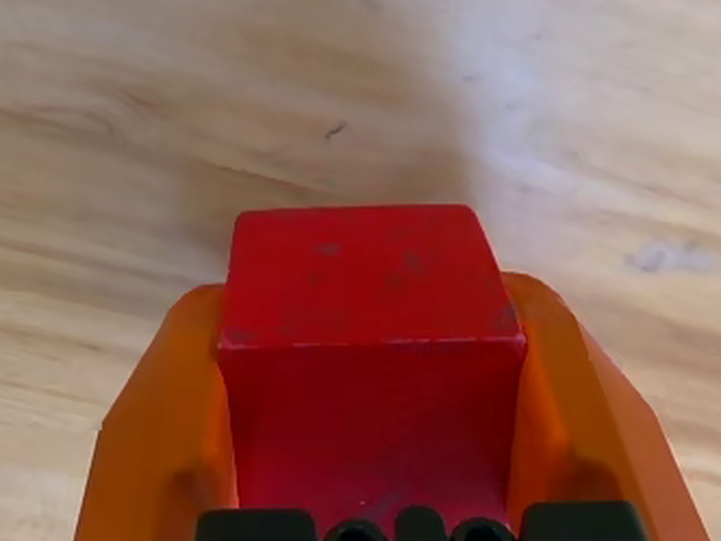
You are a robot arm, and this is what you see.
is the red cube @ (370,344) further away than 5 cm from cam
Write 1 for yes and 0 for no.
1

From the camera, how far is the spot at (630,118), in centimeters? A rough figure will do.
~16 cm

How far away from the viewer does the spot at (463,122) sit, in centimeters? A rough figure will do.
~16 cm

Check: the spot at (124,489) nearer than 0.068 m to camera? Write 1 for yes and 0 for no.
0

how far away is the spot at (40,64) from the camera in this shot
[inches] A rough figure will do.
~6 in

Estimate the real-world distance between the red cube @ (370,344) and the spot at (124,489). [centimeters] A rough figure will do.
~4 cm

